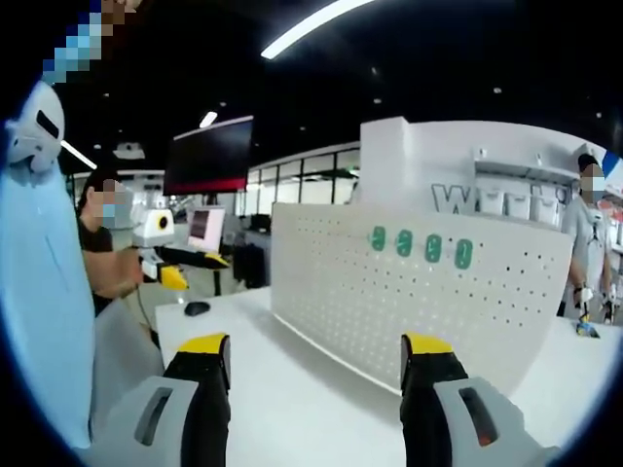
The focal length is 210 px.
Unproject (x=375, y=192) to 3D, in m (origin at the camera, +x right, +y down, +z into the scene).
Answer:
(0.848, -0.688, 2.778)

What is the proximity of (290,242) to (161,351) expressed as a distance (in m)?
0.476

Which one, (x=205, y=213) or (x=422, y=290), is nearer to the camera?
(x=422, y=290)

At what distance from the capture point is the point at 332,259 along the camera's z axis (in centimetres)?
45.0

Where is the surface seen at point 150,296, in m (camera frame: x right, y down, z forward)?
(-1.909, 0.643, 1.761)

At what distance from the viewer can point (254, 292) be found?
2.743 feet

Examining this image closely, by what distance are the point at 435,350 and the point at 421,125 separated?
127.68 inches

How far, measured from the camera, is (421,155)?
8.058 feet

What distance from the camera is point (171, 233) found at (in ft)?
1.032

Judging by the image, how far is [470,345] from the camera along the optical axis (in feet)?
0.753

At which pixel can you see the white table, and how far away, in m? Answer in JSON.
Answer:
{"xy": [292, 399], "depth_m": 0.316}

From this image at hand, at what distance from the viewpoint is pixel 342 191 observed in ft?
13.373

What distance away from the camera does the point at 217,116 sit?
2.676m

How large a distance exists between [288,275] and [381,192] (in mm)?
2474

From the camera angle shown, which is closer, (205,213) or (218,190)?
(218,190)

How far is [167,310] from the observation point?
21.81 inches

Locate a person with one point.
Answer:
(596, 244)

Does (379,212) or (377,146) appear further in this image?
(377,146)

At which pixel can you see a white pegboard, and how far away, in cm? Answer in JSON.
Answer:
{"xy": [419, 292], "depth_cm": 30.6}

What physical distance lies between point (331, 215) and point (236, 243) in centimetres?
325.9
